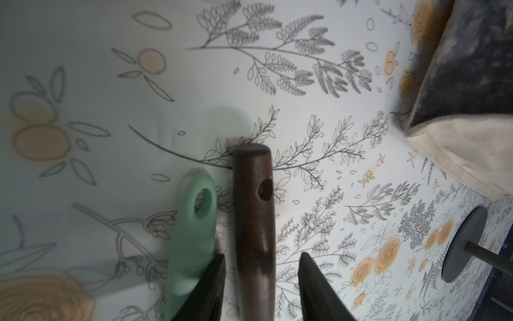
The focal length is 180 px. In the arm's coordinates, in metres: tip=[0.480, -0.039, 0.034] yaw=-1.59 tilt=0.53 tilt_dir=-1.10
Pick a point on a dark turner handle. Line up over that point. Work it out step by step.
Dark turner handle: at (254, 207)
Spot straight below the gripper: (259, 261)
Gap right in the image ≈ -0.006 m
Gap up in the image ≈ 0.034 m
Image right, in the arm's axes = (cos(yaw), sin(yaw)) = (cos(-1.59), sin(-1.59)) = (-0.019, -1.000)
Image up, in the arm's axes = (-sin(yaw), cos(yaw)) = (1.000, -0.019)
Move = gap right × image right + gap up × image up = -0.006 × (-0.019, -1.000) + 0.034 × (1.000, -0.019) = (0.034, 0.005) m
Target = tip + move = (0.480, -0.039) + (0.034, 0.005) = (0.514, -0.034) m
Length of the move = √(0.034² + 0.005²) = 0.034 m
Lined up already (within 0.02 m)? 0.034 ≥ 0.02, so no
